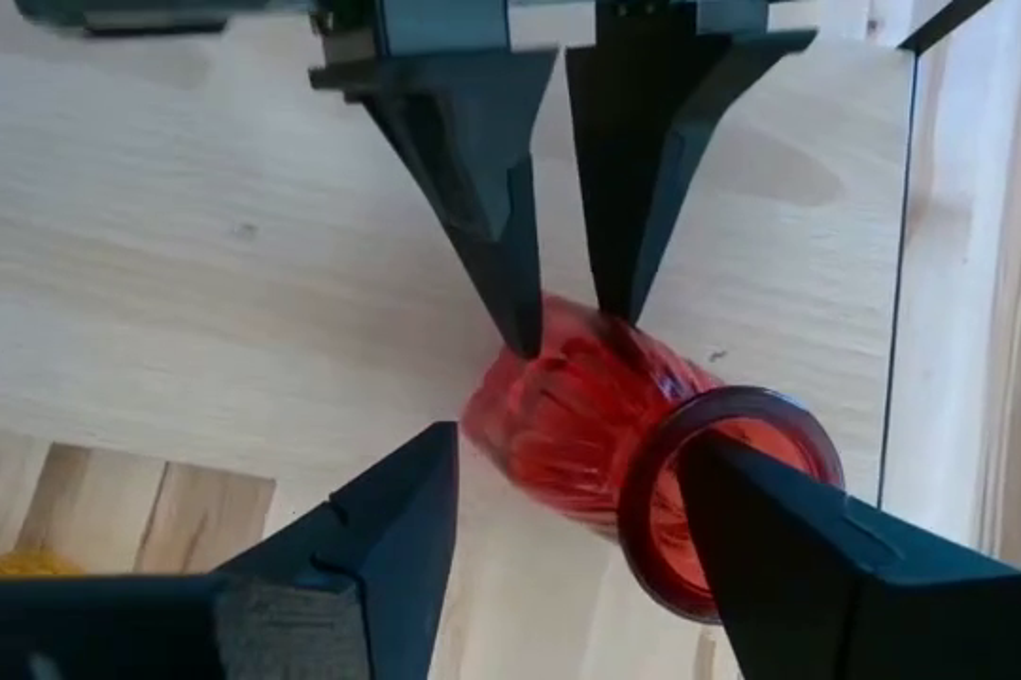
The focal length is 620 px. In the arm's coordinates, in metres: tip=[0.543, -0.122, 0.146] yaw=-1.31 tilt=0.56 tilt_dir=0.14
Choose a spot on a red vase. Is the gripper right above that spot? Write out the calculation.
Red vase: pixel (585, 416)
Where the gripper would land: (551, 450)
Error right in the image ≈ 0.007 m
Error up in the image ≈ 0.007 m
Image right, in the arm's axes = (cos(yaw), sin(yaw)) = (cos(-1.31), sin(-1.31)) = (0.258, -0.966)
Image up, in the arm's axes = (-sin(yaw), cos(yaw)) = (0.966, 0.258)
Move = error right * image right + error up * image up = 0.007 * (0.258, -0.966) + 0.007 * (0.966, 0.258) = (0.009, -0.005) m
Target = tip + move = (0.543, -0.122) + (0.009, -0.005) = (0.552, -0.127) m
Distance to move = sqrt(0.009^2 + (-0.005)^2) = 0.010 m
Lined up (within 0.02 m)? 0.010 < 0.02, so yes
